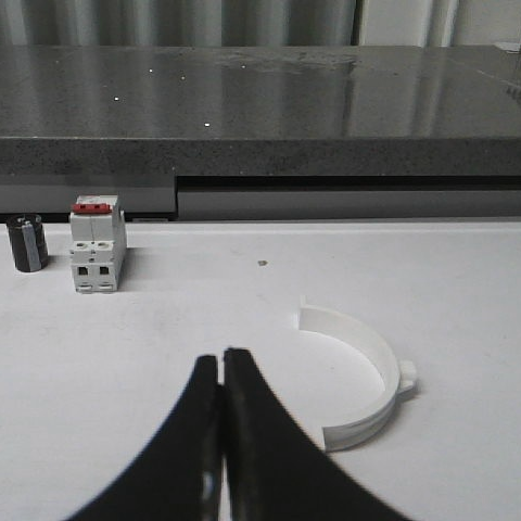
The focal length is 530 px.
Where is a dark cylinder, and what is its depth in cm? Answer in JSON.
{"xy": [24, 227], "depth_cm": 47.3}
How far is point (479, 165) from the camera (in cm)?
53.3
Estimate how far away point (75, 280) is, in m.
0.452
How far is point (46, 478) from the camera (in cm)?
30.0
